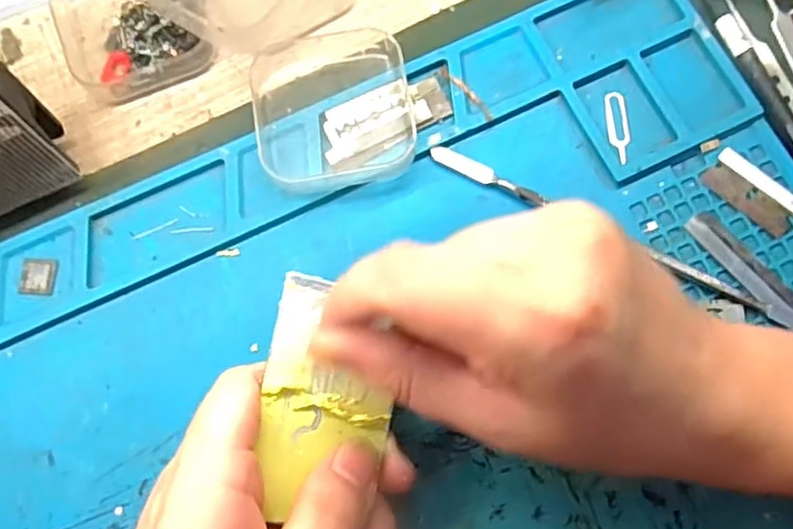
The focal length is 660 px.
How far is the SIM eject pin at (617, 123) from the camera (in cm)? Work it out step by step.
Endpoints: (612, 91), (623, 165)
True size ≈ 3.1 cm
Size in pixels = √((623 − 612)² + (165 − 91)²) = 75 px
Distance from the camera = focal length × true size ÷ size in pixels = 660 × 3.1 ÷ 75 = 27.3 cm
